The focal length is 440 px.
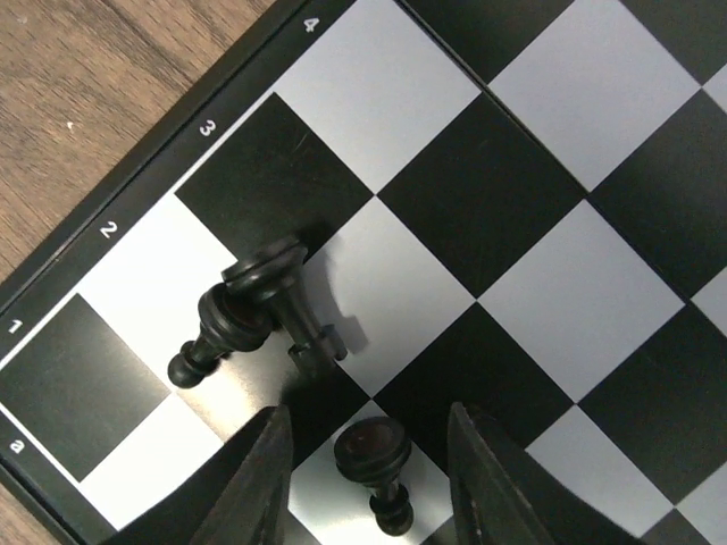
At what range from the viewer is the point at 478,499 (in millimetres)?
77

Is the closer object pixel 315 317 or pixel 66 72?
pixel 315 317

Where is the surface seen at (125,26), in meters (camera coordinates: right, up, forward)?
(-0.061, 0.063, 0.113)

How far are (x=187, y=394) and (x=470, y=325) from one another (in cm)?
6.5

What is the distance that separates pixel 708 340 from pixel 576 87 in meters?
0.061

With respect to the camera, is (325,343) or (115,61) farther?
(115,61)

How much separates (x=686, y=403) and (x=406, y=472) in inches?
2.49

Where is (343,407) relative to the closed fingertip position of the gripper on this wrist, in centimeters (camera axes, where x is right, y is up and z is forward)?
(-0.6, 0.4, 0.3)

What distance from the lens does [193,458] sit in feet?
0.330

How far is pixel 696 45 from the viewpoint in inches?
3.63

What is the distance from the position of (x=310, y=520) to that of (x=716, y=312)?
100 millimetres

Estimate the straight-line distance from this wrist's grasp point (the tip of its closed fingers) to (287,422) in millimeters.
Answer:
18

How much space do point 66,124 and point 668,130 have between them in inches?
5.67

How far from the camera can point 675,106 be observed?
0.093 m

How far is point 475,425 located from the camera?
8.1 centimetres

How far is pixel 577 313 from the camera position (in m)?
0.096

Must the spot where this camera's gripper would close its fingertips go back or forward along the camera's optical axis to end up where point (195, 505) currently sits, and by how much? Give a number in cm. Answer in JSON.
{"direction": "back", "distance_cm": 3.9}

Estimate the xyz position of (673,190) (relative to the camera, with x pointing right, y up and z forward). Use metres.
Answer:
(0.067, 0.018, 0.094)

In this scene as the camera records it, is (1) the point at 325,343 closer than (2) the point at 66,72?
Yes

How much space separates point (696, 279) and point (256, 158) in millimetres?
99

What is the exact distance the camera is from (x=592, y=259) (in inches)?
3.74

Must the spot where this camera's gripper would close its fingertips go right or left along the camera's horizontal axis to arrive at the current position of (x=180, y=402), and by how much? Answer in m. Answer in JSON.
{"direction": "left", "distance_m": 0.043}

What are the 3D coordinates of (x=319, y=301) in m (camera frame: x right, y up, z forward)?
(-0.009, -0.006, 0.098)

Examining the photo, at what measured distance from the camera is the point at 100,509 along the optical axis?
10.2cm

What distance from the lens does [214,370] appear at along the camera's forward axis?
9.9 centimetres
